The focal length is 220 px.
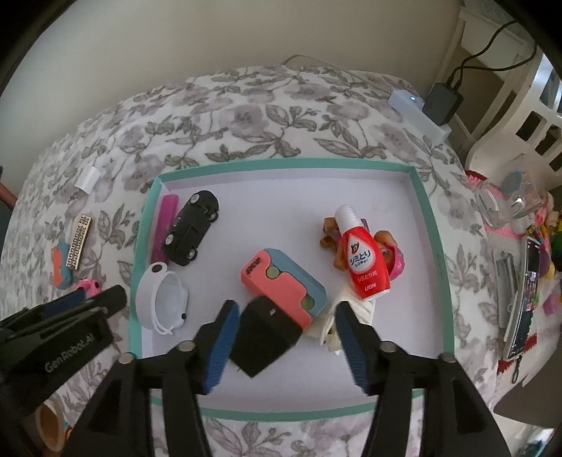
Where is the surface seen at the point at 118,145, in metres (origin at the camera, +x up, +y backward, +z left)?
(0.185, -0.271, 0.301)

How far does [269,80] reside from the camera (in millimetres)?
308

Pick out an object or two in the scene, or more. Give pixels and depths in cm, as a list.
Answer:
- black charger (263, 334): 15.0 cm
- coral-blue case (281, 285): 17.0 cm
- red bottle (365, 264): 14.4 cm

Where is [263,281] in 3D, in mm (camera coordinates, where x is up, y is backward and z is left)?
(-27, -171, 17)

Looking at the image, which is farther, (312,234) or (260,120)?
(260,120)

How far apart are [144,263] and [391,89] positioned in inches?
19.79

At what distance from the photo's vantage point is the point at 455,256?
0.199 metres

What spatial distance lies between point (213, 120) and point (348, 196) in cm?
22.7

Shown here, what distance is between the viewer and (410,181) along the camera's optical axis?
0.214 m

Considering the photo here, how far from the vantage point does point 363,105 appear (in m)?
0.283

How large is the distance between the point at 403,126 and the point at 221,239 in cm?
32.0

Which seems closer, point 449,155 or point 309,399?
point 309,399

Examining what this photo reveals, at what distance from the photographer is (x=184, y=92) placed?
312 millimetres

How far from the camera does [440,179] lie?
0.775 feet

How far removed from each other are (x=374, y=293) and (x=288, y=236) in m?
0.100

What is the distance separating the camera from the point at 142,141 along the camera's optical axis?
0.268 m

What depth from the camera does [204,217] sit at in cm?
20.0

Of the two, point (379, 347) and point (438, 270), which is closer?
point (379, 347)
